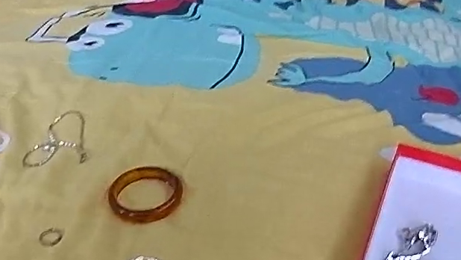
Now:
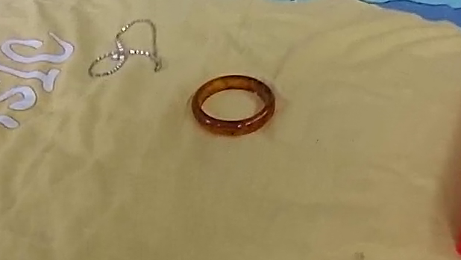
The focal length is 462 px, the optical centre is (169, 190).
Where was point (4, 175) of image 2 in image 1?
out of view
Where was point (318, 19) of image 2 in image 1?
[232, 106]
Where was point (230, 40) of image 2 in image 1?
[149, 131]
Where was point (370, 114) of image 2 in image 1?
[269, 198]
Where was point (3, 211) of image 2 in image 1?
out of view
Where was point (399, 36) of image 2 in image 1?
[308, 118]
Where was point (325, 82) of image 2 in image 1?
[231, 169]
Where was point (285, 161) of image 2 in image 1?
[186, 246]
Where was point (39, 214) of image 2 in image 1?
out of view
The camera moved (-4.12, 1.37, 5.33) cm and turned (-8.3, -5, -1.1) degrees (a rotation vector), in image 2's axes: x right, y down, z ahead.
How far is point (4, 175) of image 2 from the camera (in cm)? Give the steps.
Same point in image 1: out of view, so can't triangulate
Estimated depth ≈ 38.4 cm
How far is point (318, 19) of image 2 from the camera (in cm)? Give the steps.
Same point in image 1: (232, 106)
Lens distortion: too large to triangulate
Estimated depth ≈ 49.1 cm
